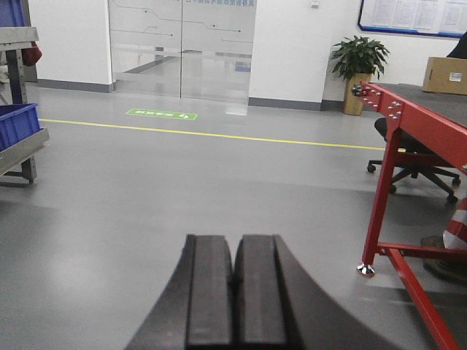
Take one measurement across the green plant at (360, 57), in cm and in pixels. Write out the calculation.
Real size ≈ 42.6 cm
Endpoints: (360, 36), (360, 72)
Size in pixels = 72 - 36 = 36 px
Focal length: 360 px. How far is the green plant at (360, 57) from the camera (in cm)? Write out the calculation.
Depth = focal length · real size / size in pixels = 360 · 42.6 / 36 = 426.0 cm
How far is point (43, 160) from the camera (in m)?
2.52
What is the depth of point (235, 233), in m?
1.82
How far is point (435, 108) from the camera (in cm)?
126.7
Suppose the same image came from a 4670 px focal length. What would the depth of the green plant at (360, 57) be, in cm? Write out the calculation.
Depth = focal length · real size / size in pixels = 4670 · 42.6 / 36 = 5526.2 cm
